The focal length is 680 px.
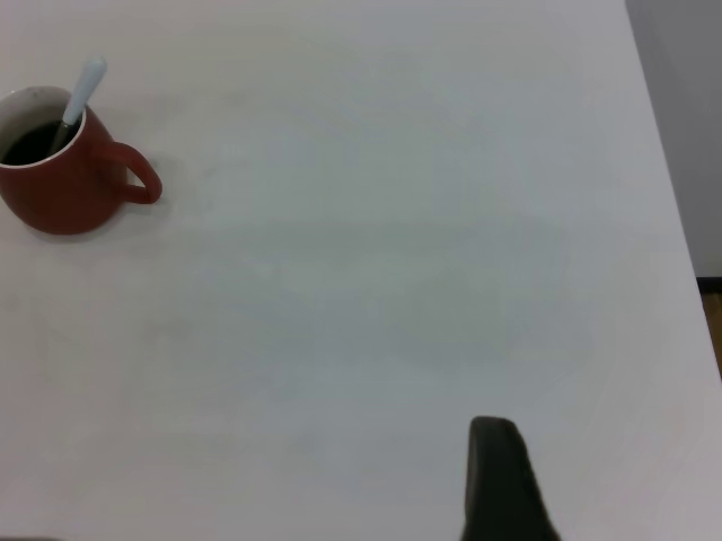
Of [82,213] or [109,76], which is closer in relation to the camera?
[82,213]

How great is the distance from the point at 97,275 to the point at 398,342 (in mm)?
245

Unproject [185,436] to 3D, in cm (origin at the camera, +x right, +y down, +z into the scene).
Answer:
(-11.9, 11.3, 48.7)

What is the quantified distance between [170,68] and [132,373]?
0.310 meters

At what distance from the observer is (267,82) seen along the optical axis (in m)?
0.653

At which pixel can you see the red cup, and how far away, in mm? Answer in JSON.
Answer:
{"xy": [62, 168], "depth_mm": 507}

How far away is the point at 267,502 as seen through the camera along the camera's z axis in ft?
1.526

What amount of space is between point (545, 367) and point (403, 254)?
0.467 ft

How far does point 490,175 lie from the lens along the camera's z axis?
0.601 metres

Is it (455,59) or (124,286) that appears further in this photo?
(455,59)

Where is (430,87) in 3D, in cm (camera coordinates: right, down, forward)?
(7.1, -17.9, 65.1)

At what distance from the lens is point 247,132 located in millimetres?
623

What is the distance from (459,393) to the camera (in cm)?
50.3

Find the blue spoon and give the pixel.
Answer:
[81, 90]

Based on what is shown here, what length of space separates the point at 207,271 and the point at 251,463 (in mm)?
161

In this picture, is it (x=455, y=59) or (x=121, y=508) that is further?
(x=455, y=59)

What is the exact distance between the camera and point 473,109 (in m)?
0.637

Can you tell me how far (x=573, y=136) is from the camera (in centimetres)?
62.2

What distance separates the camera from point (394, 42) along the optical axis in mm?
680
